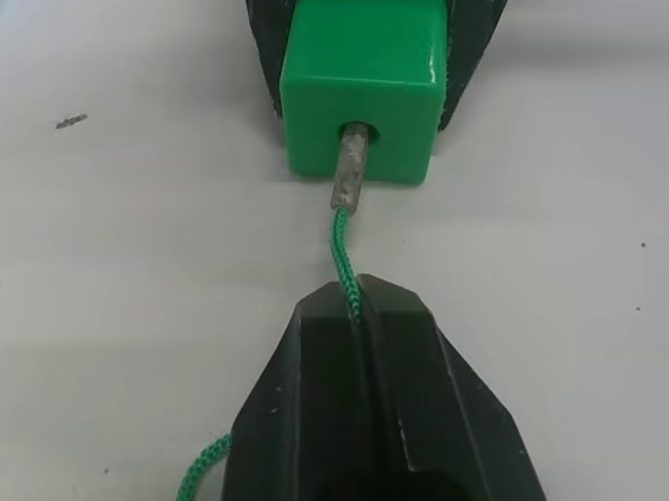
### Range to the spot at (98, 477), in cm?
It's roughly 8.6 cm from the lens.

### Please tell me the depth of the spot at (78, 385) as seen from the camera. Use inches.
That's 3.7 in.

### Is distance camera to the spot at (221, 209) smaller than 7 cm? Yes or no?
no

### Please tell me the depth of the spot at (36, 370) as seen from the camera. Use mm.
96 mm, roughly.

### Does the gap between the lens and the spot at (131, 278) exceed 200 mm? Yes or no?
no

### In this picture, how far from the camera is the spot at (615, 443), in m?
The camera is 0.090 m from the spot at (615, 443).

